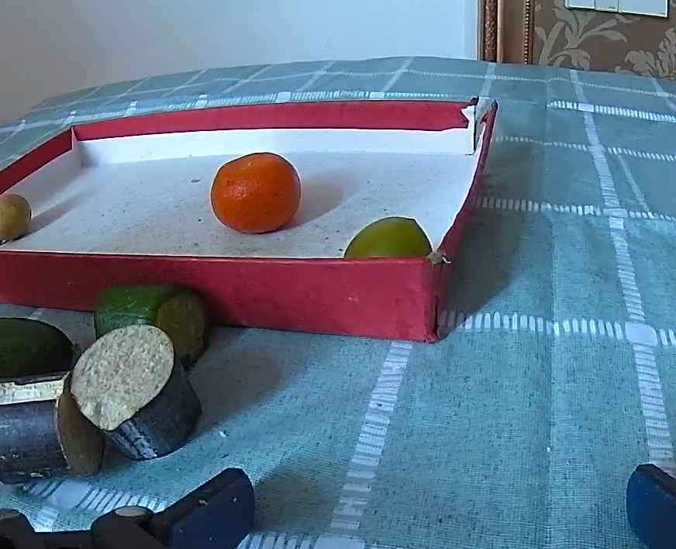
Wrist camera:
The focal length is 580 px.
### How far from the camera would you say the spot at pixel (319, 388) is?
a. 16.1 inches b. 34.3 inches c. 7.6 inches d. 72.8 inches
c

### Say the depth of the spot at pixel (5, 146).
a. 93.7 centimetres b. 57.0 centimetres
b

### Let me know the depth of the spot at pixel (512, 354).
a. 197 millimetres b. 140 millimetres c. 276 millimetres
a

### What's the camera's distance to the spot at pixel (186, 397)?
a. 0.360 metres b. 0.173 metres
b

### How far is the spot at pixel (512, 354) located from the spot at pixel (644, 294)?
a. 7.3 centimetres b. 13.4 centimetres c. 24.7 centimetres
a

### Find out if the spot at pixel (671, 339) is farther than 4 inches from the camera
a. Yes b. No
a

